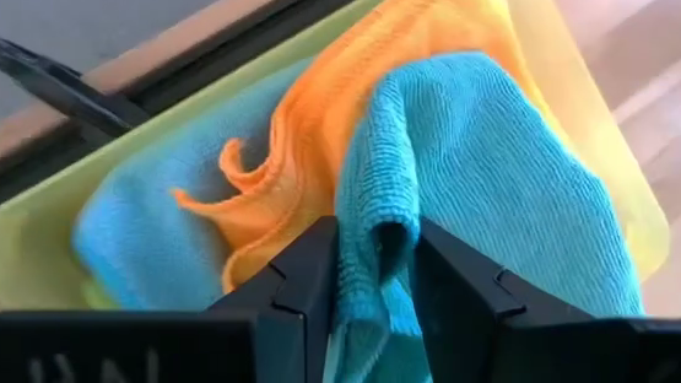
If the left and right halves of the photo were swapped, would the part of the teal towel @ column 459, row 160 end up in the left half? Yes.
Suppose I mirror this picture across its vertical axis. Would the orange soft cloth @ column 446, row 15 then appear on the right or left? Left.
